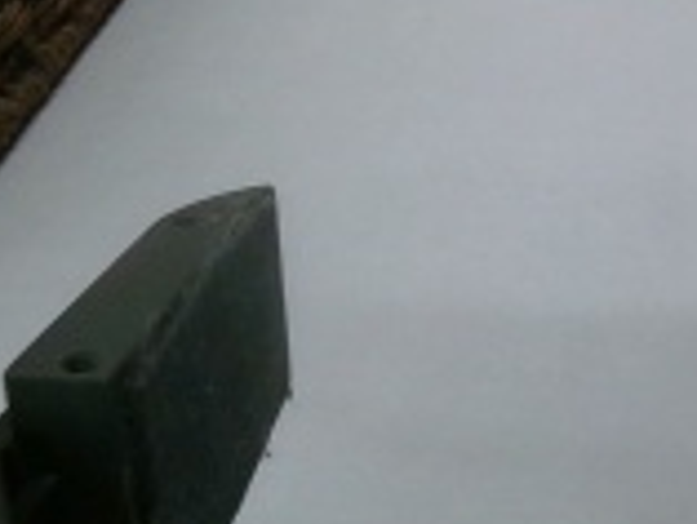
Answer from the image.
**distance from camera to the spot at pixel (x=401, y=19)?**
The depth is 23.6 cm.

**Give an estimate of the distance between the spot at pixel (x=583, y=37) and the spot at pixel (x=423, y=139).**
4.7 cm

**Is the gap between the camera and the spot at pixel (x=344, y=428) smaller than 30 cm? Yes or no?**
Yes.

